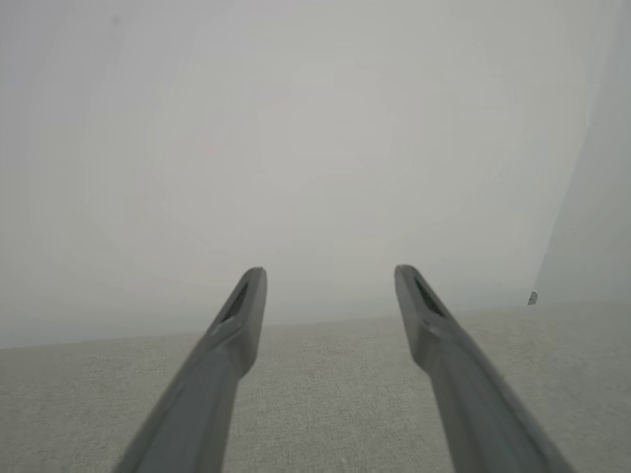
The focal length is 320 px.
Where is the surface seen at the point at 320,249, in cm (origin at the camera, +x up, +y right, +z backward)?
(-2.0, 0.9, -52.4)

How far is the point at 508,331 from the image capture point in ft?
1.304

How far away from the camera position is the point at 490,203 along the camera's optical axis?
582 millimetres

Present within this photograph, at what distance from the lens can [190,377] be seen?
0.216ft

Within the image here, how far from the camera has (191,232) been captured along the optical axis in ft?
1.516

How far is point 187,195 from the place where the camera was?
44.2 centimetres

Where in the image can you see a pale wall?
[307,132]

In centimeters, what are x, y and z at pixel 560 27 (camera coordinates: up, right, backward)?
(33.7, 39.5, -47.4)

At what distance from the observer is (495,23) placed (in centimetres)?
45.2

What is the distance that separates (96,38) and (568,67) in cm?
70.1

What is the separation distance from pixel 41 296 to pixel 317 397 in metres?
0.398

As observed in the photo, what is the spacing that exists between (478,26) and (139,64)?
18.29 inches

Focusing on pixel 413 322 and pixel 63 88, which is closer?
pixel 413 322

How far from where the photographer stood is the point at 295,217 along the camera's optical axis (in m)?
0.493

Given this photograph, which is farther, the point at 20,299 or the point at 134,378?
the point at 20,299

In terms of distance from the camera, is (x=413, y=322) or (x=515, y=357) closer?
(x=413, y=322)

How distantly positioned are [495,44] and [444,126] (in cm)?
14.3

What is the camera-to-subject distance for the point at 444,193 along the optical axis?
1.796 ft
